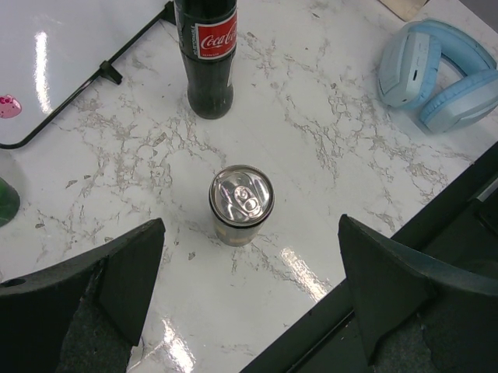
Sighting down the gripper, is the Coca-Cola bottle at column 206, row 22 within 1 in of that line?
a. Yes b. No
b
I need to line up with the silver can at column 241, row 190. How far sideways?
left 0.3 in
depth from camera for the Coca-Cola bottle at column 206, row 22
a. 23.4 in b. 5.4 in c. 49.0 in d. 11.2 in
d
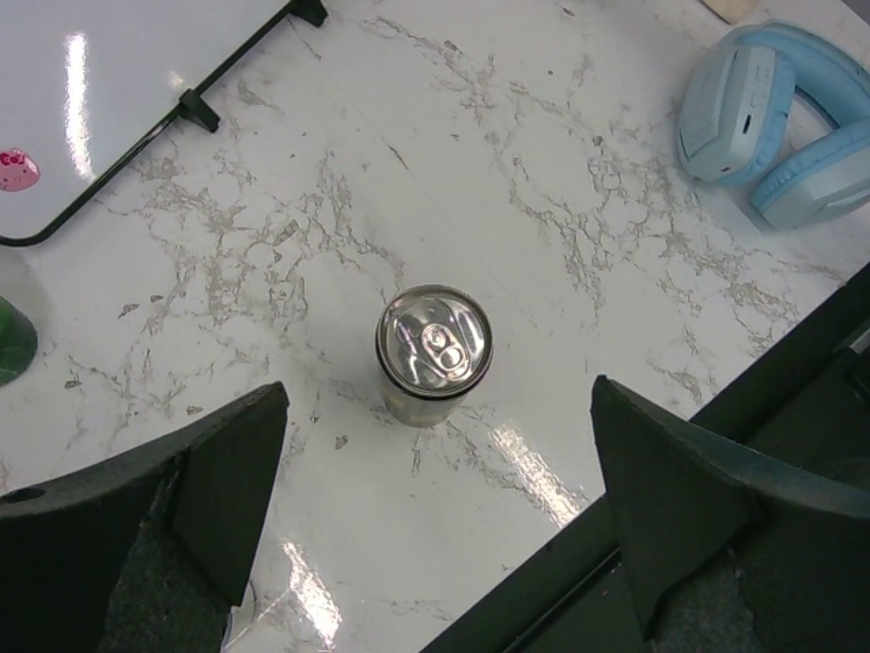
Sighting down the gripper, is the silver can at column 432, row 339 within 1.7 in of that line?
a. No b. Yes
a
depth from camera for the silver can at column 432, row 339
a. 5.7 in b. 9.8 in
b
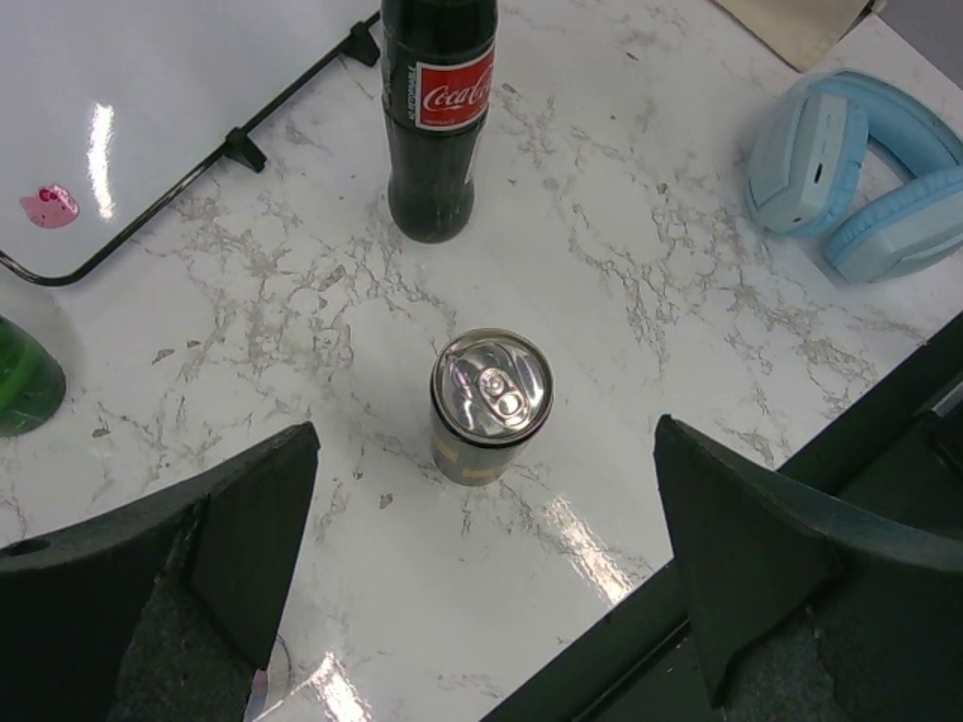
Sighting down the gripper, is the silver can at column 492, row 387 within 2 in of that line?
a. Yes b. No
b
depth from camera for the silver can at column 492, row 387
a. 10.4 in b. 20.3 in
a
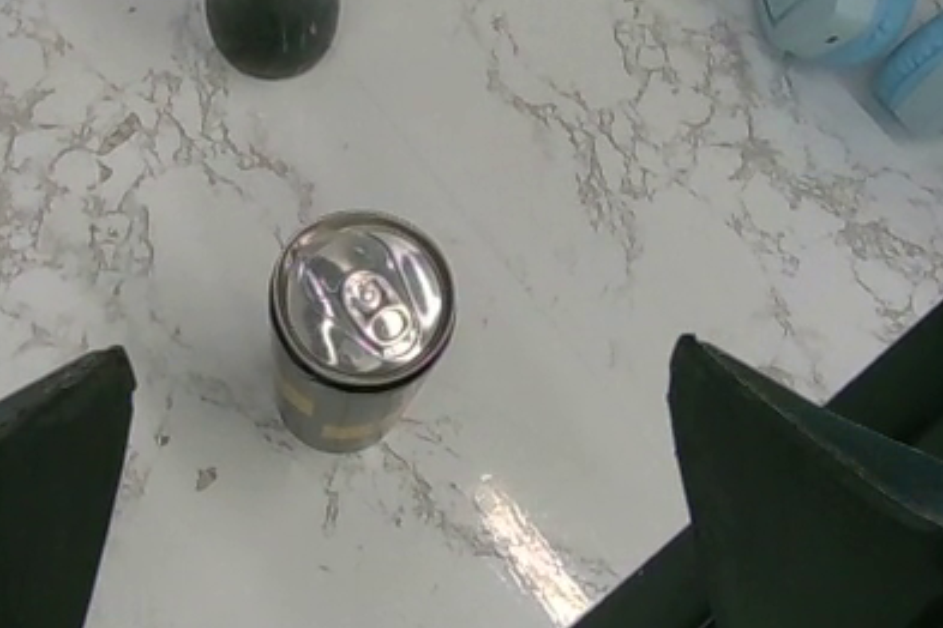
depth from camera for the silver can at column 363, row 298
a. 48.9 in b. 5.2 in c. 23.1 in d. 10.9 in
d
